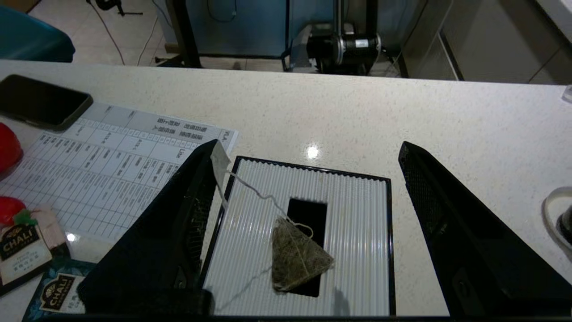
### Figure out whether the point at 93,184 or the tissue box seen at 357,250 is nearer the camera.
the tissue box seen at 357,250

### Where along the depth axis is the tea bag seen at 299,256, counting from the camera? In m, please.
0.205 metres

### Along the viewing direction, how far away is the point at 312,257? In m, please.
0.207 metres

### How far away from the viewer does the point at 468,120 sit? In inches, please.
18.5 inches

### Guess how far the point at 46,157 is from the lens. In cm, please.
43.1 centimetres

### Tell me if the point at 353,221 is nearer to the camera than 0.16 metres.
no

